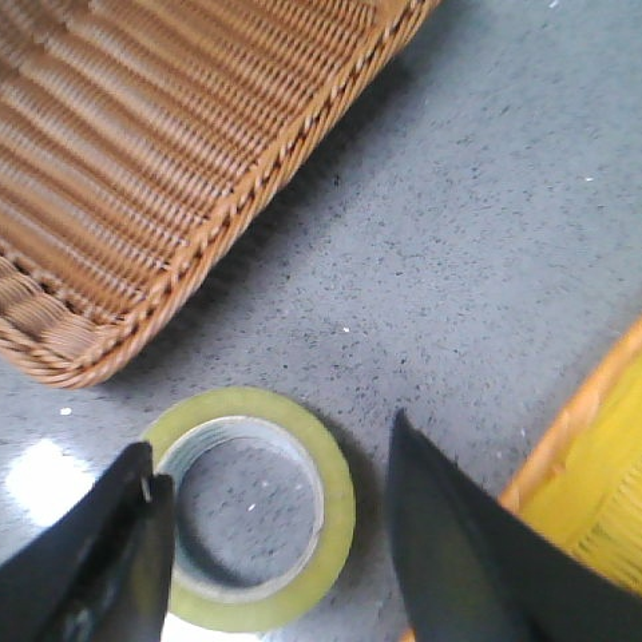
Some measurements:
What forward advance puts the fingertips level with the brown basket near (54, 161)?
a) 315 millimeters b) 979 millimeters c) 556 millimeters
a)
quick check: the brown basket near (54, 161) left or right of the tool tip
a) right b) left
b)
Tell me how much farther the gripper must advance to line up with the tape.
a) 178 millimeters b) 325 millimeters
a)
